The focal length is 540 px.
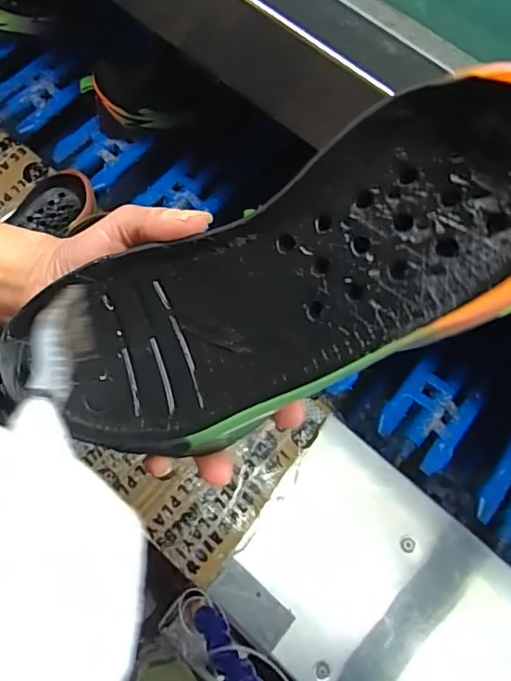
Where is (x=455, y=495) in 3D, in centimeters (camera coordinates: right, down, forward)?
(29.5, 22.8, 88.2)

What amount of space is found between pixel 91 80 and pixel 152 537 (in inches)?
21.78

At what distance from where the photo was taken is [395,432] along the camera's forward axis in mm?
688

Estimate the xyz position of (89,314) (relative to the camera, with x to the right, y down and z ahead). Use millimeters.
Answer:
(-85, -14, 262)

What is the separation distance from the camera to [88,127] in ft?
2.381

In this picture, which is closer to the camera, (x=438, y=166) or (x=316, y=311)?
(x=438, y=166)

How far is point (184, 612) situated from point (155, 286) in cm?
43.1

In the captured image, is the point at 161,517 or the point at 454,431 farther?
the point at 454,431

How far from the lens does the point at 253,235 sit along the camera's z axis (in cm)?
21.9

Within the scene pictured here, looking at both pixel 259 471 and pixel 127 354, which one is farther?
pixel 259 471

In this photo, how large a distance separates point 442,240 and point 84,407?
0.176 meters

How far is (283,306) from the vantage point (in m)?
0.222

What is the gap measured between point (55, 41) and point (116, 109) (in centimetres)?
18.1

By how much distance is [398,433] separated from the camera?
2.252 ft

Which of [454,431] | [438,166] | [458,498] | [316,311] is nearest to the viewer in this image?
[438,166]

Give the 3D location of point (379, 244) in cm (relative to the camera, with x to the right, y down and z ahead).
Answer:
(4.4, -3.6, 20.3)

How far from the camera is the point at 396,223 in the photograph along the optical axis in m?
0.201

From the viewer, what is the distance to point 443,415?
702mm

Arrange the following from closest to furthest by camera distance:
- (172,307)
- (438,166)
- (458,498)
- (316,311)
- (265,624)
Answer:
(438,166) → (316,311) → (172,307) → (265,624) → (458,498)

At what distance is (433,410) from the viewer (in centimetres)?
69.9

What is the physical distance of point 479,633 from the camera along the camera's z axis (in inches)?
66.97

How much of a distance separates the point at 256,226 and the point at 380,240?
48 millimetres
